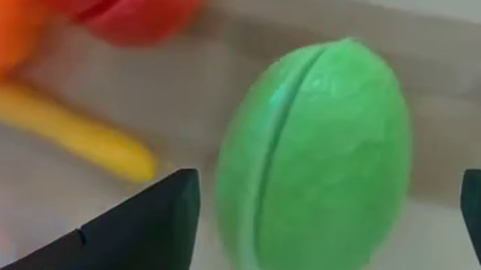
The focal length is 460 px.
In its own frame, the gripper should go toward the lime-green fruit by 0.3 in to the left and 0.1 in up.
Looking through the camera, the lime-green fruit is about 4.2 in away.
